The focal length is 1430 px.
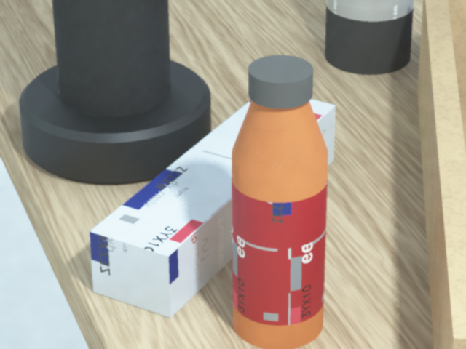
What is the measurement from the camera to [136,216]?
29.37 inches

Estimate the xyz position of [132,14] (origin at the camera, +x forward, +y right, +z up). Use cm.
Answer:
(82.3, -5.8, 9.2)

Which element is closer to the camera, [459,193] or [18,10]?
[459,193]

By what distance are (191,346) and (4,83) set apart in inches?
12.84

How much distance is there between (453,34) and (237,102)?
148 mm

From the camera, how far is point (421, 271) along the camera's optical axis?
770 mm

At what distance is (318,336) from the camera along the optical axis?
720 mm

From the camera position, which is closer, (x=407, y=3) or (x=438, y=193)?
(x=438, y=193)

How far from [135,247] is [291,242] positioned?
0.09m

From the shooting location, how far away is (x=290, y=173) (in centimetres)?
66.0

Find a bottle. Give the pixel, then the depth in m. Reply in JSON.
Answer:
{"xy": [279, 209], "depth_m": 0.669}

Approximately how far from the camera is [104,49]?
830mm

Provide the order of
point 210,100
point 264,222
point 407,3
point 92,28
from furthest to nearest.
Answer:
point 407,3
point 210,100
point 92,28
point 264,222

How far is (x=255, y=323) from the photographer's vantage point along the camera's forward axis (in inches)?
27.80

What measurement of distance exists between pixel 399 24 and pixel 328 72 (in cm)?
5.9

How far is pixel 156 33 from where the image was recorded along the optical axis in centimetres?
84.1

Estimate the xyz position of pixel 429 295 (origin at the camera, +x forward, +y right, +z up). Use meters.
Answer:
(0.750, 0.103, -0.064)

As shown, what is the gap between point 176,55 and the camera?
1.01m
